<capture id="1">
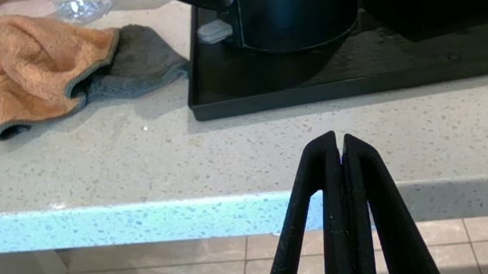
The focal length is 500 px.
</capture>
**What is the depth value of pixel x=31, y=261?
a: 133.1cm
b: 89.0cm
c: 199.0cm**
a

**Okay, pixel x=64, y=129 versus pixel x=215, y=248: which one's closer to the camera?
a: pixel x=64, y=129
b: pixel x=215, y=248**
a

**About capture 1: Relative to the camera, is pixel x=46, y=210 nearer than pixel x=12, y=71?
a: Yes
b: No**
a

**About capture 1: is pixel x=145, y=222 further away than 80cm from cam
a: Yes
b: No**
b

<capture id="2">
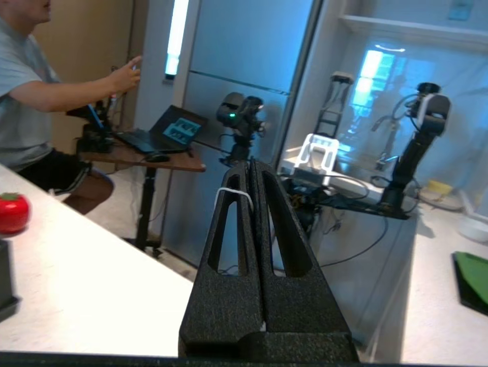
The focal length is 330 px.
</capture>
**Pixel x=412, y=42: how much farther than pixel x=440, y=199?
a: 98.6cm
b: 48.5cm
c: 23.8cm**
c

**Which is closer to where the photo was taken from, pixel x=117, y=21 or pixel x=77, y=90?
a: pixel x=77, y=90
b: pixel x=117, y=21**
a

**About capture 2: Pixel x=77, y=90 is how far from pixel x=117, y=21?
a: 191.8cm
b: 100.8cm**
a

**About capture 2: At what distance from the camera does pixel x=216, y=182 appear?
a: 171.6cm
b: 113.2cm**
a

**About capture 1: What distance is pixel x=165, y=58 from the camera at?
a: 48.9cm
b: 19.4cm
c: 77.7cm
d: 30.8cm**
a

